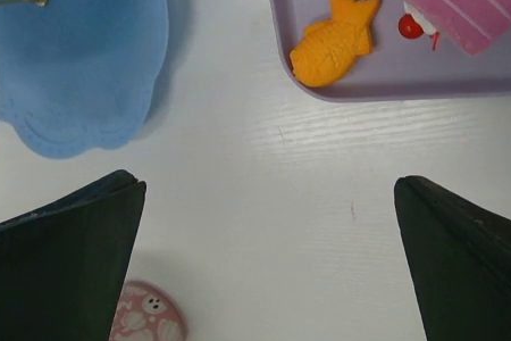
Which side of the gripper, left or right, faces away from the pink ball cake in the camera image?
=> left
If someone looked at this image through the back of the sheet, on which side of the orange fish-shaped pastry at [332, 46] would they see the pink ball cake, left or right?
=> left
